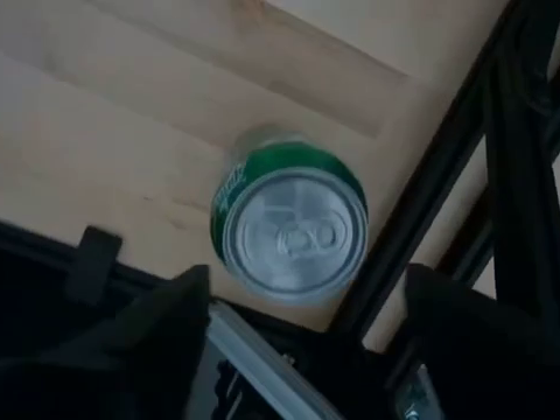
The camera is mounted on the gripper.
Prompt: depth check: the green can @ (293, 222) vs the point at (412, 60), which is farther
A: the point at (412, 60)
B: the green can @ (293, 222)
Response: A: the point at (412, 60)

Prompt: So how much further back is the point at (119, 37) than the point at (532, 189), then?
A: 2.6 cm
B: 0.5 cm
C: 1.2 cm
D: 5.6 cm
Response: D: 5.6 cm

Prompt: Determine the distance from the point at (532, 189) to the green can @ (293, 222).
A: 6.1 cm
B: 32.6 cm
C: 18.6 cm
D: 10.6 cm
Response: D: 10.6 cm

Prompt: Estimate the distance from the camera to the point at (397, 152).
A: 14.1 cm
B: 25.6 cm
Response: B: 25.6 cm

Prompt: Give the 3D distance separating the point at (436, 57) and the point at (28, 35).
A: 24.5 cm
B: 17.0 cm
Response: A: 24.5 cm

